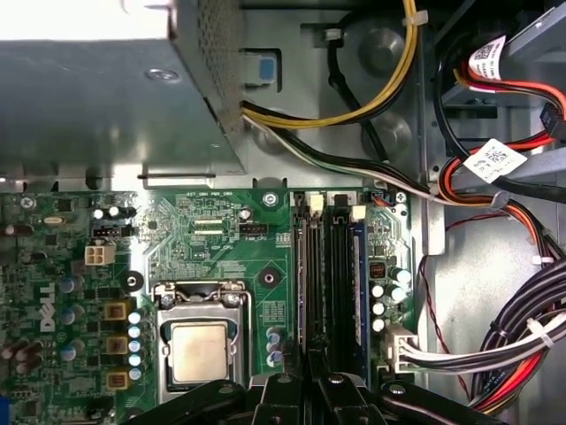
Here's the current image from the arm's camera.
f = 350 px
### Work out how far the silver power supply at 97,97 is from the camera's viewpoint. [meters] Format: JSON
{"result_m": 0.077}

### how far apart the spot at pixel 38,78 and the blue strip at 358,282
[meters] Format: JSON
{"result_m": 0.154}

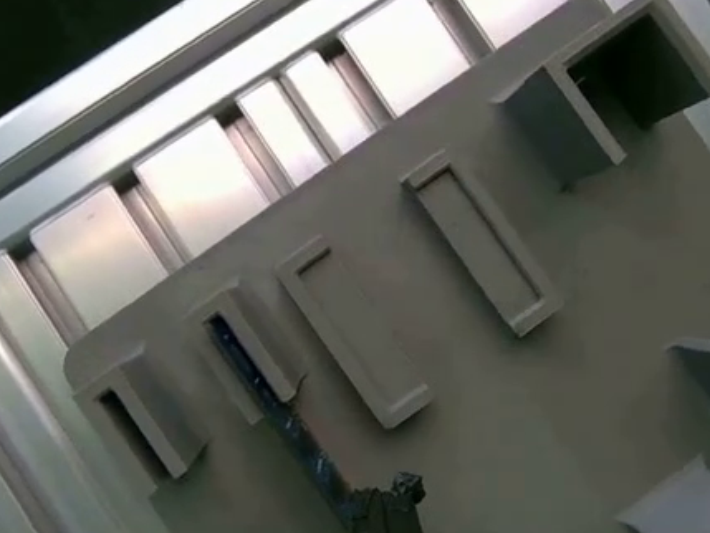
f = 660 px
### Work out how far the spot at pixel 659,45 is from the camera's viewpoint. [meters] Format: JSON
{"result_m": 0.176}

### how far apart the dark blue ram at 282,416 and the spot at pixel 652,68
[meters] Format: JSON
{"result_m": 0.143}

